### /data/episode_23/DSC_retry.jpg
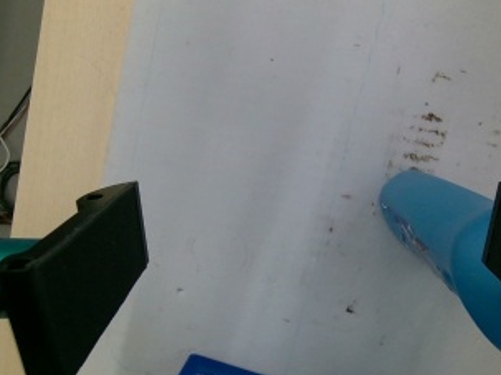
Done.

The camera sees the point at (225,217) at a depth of 31.8 cm.
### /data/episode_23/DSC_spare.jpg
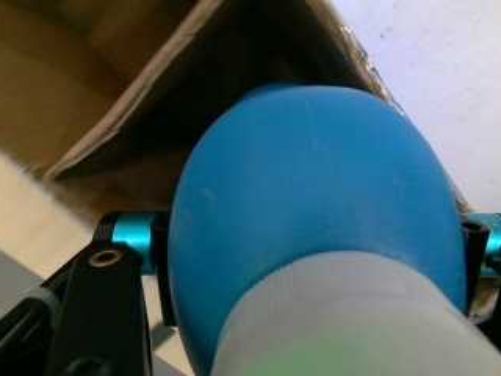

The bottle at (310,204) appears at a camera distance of 7.1 cm.
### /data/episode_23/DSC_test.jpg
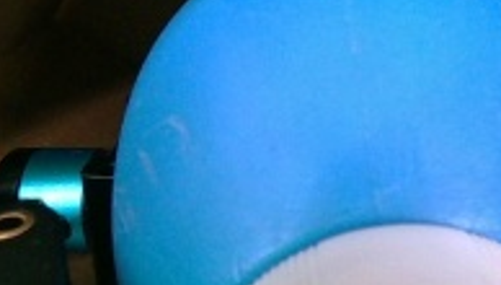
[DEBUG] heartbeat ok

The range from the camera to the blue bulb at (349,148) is 6.5 cm.
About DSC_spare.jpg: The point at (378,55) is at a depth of 24.9 cm.
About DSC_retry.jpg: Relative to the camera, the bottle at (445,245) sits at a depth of 15.8 cm.
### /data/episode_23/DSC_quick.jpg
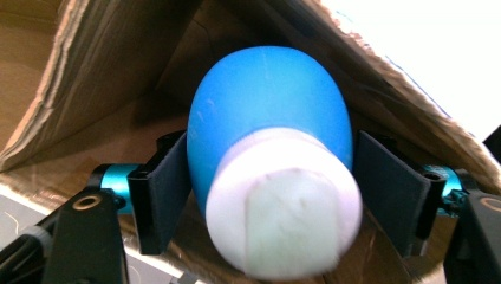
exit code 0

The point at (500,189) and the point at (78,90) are 13.5 cm apart.
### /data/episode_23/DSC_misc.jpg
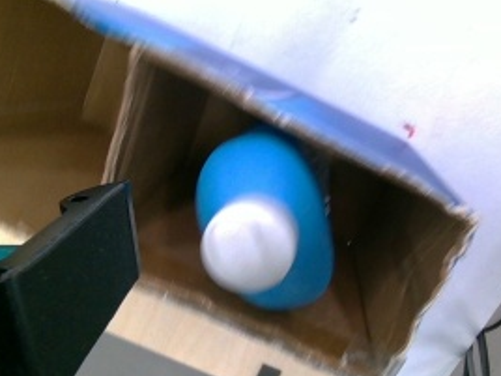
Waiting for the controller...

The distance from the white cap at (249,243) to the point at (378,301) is 12.5 cm.
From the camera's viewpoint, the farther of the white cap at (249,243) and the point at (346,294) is the point at (346,294).
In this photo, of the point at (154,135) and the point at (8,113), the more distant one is the point at (8,113).
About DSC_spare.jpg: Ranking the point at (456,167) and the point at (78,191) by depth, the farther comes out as the point at (456,167).
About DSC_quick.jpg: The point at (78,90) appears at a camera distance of 8.7 cm.
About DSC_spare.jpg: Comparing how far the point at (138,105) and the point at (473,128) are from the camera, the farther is the point at (473,128).
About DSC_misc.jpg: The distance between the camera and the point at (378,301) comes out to 22.3 cm.
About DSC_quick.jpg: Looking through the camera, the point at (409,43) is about 22.6 cm away.
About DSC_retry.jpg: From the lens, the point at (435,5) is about 26.9 cm away.
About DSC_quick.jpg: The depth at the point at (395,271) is 11.3 cm.
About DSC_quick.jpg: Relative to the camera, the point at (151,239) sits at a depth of 7.0 cm.
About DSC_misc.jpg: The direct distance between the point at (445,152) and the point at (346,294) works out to 14.4 cm.
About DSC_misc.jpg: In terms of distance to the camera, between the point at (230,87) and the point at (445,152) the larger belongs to the point at (445,152).
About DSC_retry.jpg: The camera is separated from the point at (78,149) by 33.7 cm.
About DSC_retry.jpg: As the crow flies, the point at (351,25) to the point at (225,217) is 19.1 cm.
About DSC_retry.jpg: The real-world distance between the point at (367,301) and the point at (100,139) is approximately 27.9 cm.
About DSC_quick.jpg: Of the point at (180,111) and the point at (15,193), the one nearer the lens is the point at (15,193).
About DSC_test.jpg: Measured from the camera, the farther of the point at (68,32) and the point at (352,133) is the point at (68,32).
